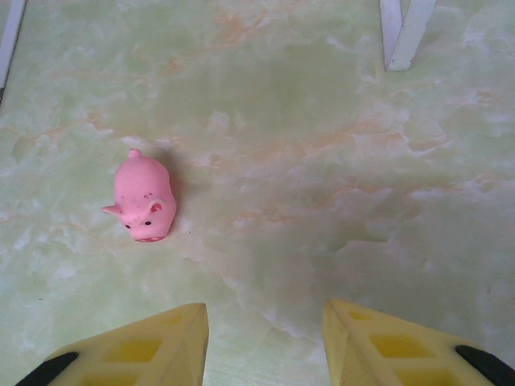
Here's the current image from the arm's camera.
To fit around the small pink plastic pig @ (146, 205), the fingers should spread 35 millimeters.
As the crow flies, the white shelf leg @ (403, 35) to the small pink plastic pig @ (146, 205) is 156 millimeters.
